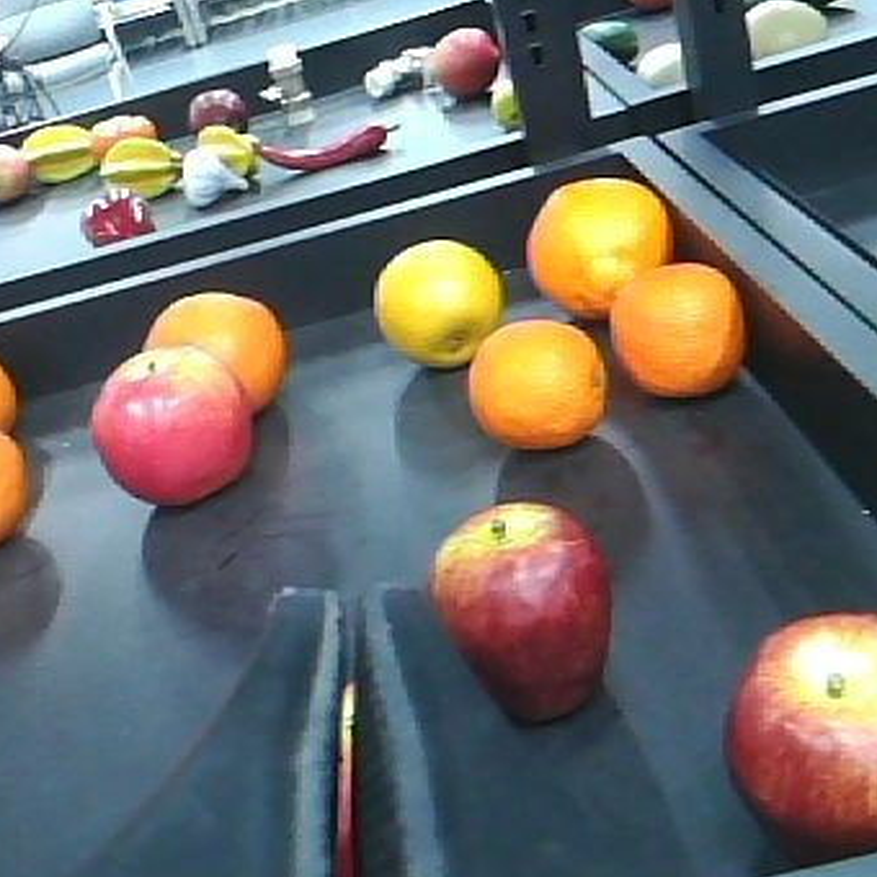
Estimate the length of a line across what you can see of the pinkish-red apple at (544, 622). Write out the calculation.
Actual span: about 8.4 cm
Edge pixels: (472, 514), (592, 695)
Apparent span = sqrt((592 - 472)^2 + (695 - 514)^2) = 217 px
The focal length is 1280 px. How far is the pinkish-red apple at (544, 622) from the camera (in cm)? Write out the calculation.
Distance = focal length * actual span / apparent span = 1280 * 8.4 / 217 = 49.5 cm
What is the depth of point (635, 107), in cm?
104.4
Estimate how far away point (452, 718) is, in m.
0.092
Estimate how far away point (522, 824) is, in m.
0.079
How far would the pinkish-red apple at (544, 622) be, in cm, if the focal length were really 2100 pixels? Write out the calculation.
Distance = focal length * actual span / apparent span = 2100 * 8.4 / 217 = 81.3 cm
